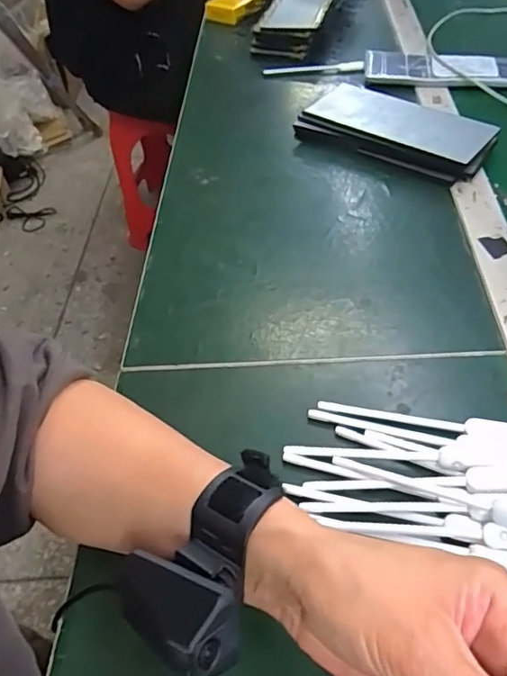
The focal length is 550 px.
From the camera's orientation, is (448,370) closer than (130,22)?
Yes

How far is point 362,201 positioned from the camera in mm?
537

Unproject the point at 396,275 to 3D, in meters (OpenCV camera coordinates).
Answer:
(0.125, -0.054, 0.463)

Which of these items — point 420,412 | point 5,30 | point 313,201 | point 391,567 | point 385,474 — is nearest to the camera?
point 391,567

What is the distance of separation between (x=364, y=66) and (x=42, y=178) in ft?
4.686

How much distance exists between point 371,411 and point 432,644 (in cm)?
19.7

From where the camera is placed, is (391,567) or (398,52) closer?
(391,567)

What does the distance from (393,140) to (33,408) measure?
17.06 inches

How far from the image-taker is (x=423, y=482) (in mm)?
332

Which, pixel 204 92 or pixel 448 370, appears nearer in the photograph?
pixel 448 370

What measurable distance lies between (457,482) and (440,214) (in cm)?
28.6

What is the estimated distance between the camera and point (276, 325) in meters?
0.446

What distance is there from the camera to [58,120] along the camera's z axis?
2020 millimetres

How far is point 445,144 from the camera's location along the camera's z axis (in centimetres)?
52.8

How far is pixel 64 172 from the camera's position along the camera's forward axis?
6.396ft

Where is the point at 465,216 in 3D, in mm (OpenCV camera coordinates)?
(203, -117, 506)

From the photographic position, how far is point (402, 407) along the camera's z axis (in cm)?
38.1

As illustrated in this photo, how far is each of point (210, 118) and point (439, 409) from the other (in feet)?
1.570

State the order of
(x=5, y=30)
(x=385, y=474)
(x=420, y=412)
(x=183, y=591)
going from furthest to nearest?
(x=5, y=30)
(x=420, y=412)
(x=385, y=474)
(x=183, y=591)

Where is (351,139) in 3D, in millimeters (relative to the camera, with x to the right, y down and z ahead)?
(108, -218, 583)

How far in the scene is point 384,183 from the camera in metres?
0.552

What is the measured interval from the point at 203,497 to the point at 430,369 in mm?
212

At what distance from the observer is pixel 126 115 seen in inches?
50.51
